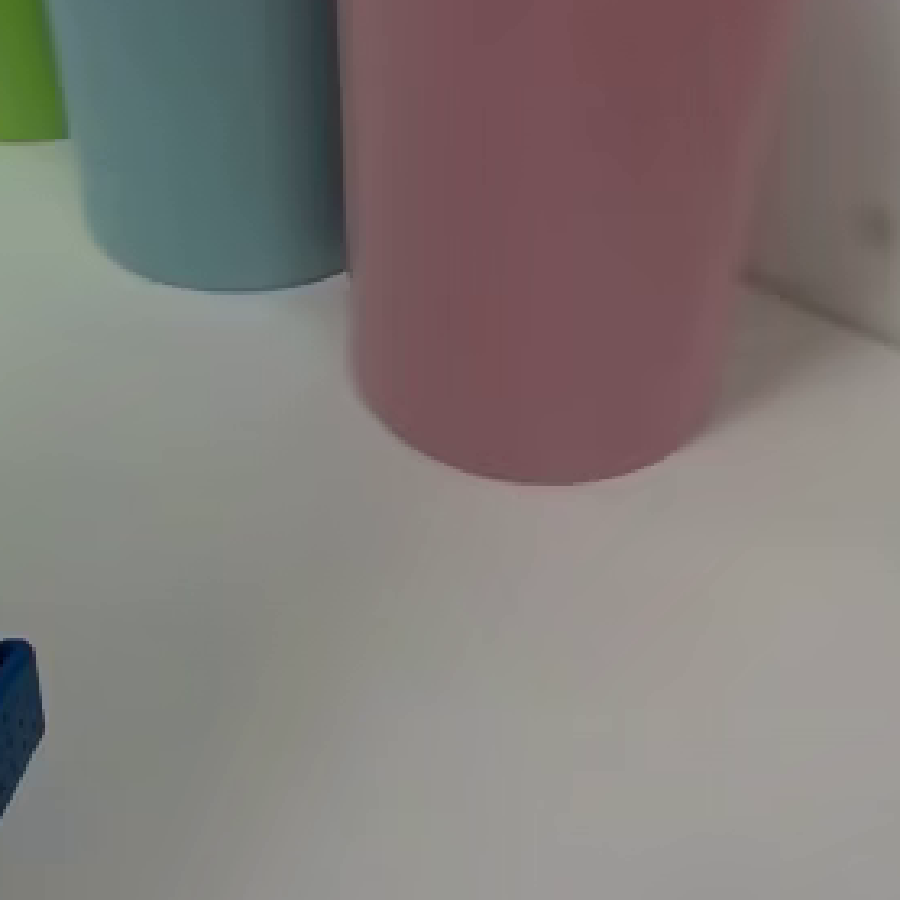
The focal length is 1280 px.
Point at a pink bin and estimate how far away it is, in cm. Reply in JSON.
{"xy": [568, 195], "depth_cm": 39.9}
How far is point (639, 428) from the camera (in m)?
0.466
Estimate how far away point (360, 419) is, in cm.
49.0
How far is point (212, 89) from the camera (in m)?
0.492
